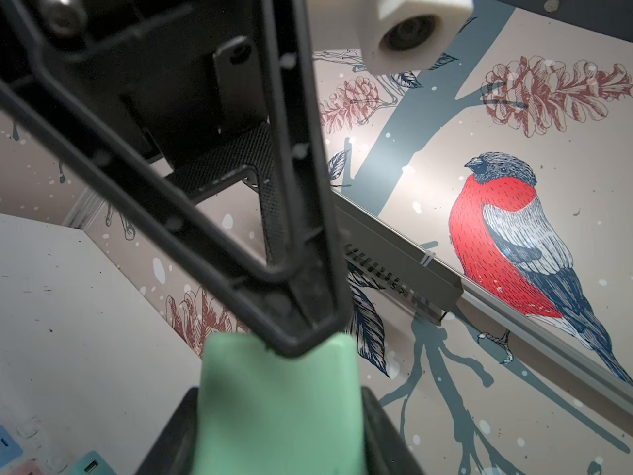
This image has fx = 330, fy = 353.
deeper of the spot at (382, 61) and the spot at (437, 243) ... The spot at (437, 243).
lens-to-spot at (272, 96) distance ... 0.059 m.
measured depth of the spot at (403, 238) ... 0.616 m.
